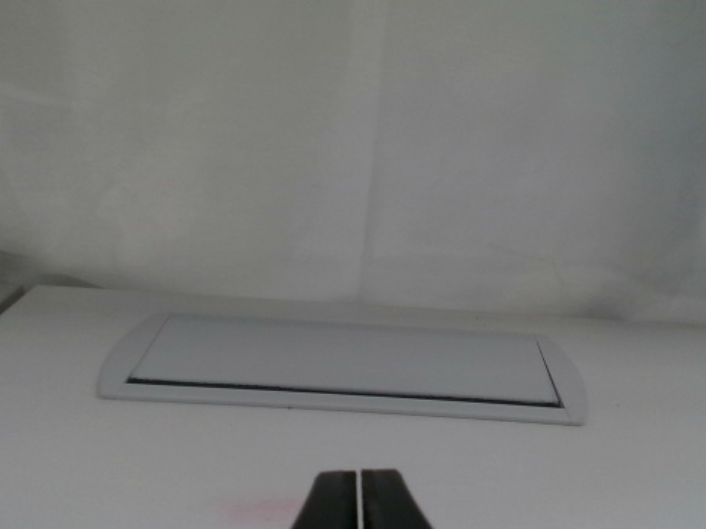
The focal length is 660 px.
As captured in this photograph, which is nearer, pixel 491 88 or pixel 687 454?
pixel 687 454

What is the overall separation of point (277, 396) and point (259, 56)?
0.247 meters

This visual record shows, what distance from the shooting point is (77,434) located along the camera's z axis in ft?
1.310

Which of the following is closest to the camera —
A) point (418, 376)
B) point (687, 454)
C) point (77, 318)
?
point (687, 454)

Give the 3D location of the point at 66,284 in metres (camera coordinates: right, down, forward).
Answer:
(-0.251, 0.018, 0.603)

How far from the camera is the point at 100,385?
1.459 feet

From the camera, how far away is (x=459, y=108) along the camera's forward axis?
0.501 meters

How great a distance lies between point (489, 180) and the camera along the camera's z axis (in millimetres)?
527

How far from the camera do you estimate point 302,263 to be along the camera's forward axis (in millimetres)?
574

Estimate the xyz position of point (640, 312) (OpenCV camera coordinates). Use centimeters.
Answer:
(25.4, 4.2, 57.6)

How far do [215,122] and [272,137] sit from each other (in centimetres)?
4.5

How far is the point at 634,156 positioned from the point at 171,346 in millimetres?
381

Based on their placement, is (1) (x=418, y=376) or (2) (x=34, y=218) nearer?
(1) (x=418, y=376)

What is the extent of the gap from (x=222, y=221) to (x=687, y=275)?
0.397 m

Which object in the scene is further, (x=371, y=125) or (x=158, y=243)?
(x=158, y=243)

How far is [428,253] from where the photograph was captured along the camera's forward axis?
561 mm

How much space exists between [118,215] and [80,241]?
0.046m

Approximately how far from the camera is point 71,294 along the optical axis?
0.574 m

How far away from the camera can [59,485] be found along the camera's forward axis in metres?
0.360

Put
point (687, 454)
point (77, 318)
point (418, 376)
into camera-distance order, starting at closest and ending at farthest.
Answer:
point (687, 454) → point (418, 376) → point (77, 318)

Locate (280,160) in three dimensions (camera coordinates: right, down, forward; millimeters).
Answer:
(-57, -82, 532)

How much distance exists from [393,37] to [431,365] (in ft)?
0.787

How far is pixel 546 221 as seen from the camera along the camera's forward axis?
0.541 m
